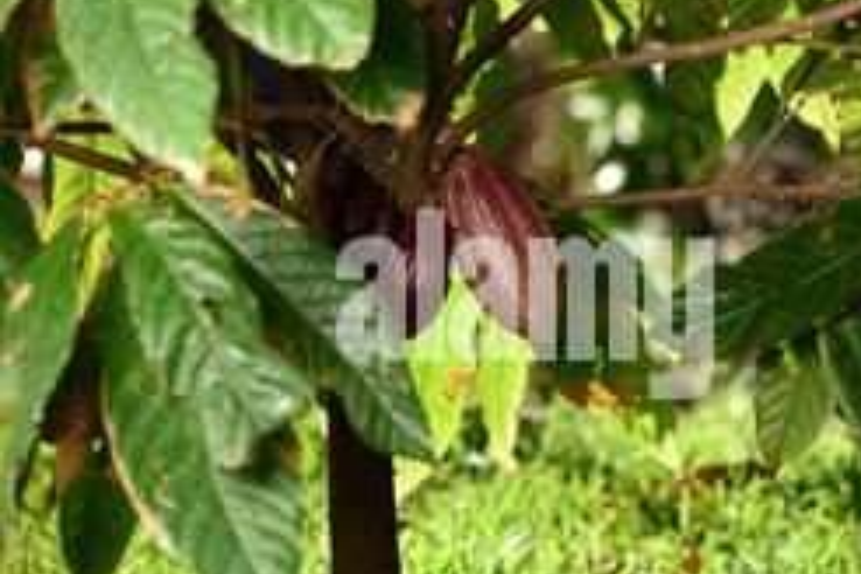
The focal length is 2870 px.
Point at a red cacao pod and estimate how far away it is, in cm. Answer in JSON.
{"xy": [502, 243], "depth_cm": 222.6}
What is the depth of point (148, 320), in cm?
187.4
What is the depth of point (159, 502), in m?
1.877
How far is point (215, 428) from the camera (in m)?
1.866
